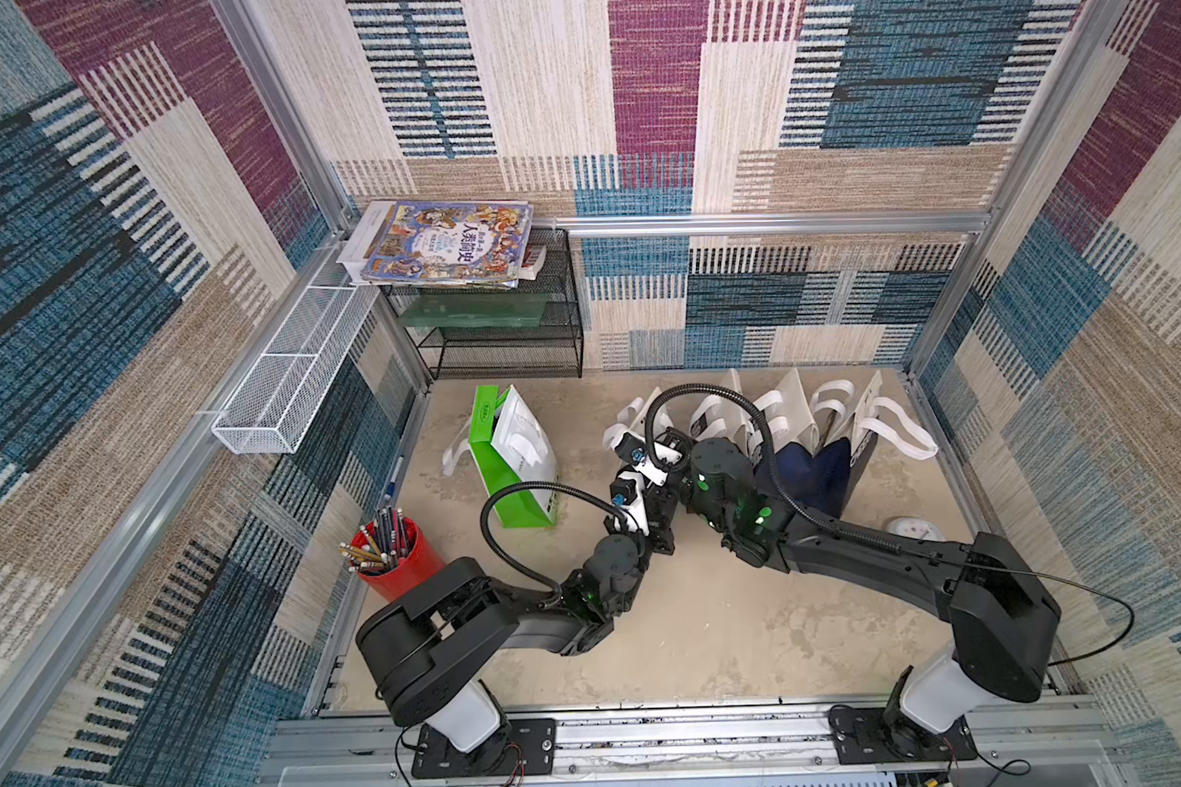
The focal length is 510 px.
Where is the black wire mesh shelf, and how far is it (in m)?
(534, 327), 0.963 m
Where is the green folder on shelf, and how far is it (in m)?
(453, 310), 1.000 m
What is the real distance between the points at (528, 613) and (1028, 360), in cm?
92.6
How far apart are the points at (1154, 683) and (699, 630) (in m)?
0.62
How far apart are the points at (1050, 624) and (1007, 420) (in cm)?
60.6
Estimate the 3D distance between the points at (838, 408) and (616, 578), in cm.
44.7
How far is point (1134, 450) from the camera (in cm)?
70.6
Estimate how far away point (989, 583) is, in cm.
50.3
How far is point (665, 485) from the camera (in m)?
0.70
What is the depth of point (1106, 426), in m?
0.75
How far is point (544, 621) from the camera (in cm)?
56.4
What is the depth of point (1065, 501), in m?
0.83
